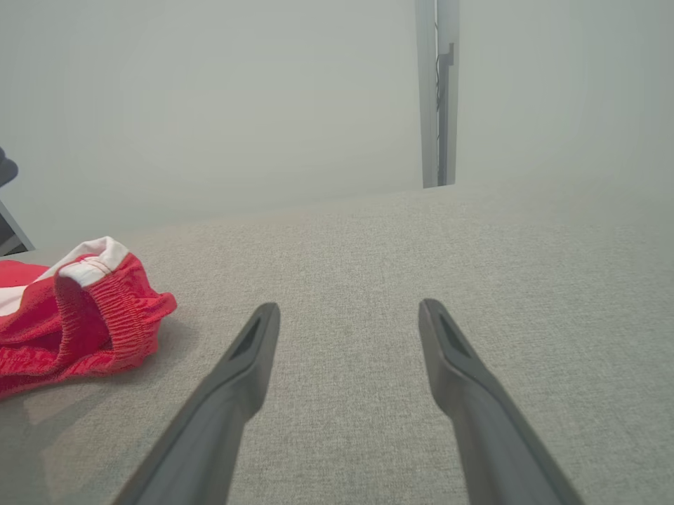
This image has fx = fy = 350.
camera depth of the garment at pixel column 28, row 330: 9.9 inches.
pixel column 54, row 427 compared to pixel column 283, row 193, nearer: Pixel column 54, row 427.
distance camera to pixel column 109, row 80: 24.0 inches.
